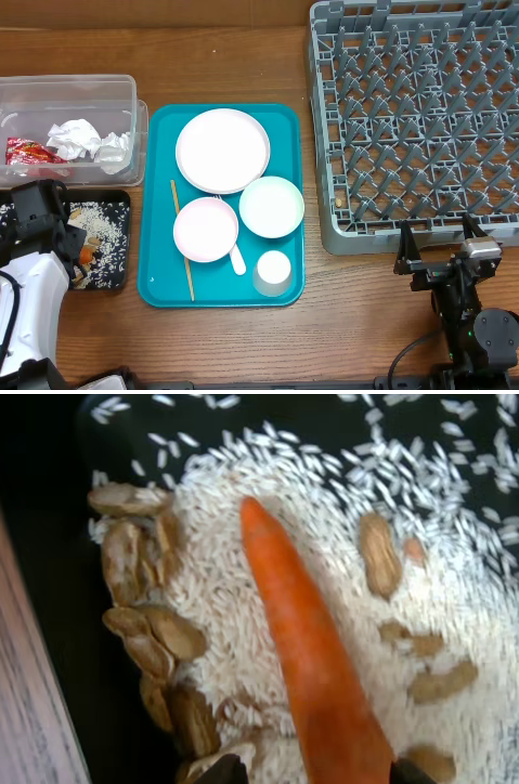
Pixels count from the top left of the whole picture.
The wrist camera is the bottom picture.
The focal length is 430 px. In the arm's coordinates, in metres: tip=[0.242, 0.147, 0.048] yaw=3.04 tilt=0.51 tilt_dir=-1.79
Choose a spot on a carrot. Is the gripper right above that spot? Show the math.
Carrot: pixel (298, 626)
Where the gripper would land: (308, 743)
Gap right in the image ≈ -0.005 m
Gap up in the image ≈ 0.036 m
Image right, in the arm's axes = (cos(yaw), sin(yaw)) = (cos(3.04), sin(3.04)) = (-0.995, 0.101)
Image up, in the arm's axes = (-sin(yaw), cos(yaw)) = (-0.101, -0.995)
Move = gap right × image right + gap up × image up = -0.005 × (-0.995, 0.101) + 0.036 × (-0.101, -0.995) = (0.001, -0.036) m
Goal = tip + move = (0.242, 0.147) + (0.001, -0.036) = (0.243, 0.111) m
Distance to move = √(0.001² + (-0.036)²) = 0.036 m
Lined up (within 0.02 m)? 0.036 ≥ 0.02, so no
